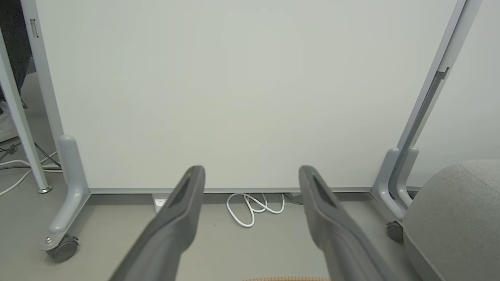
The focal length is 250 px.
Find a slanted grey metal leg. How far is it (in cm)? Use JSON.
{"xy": [78, 193], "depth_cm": 66.3}
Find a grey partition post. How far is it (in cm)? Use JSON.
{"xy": [390, 187], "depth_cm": 89.4}
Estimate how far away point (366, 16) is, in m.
0.580
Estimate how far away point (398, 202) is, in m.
0.860
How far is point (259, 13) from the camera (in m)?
0.542
